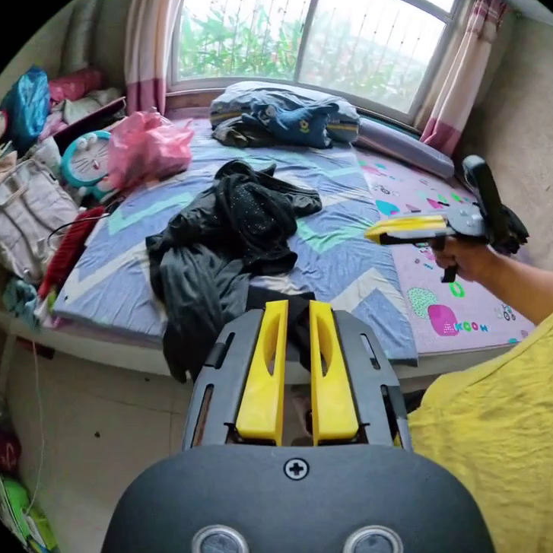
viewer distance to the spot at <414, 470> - 3 centimeters
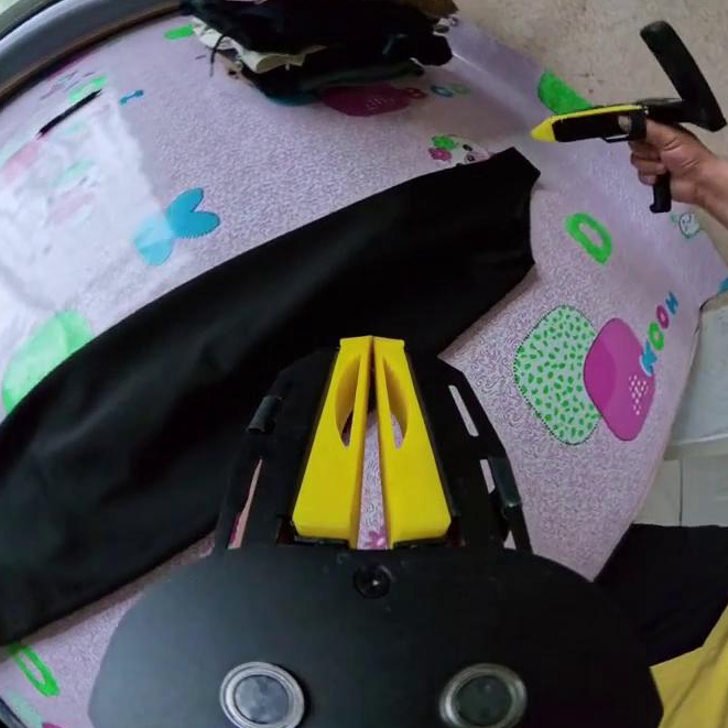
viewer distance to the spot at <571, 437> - 27 centimeters
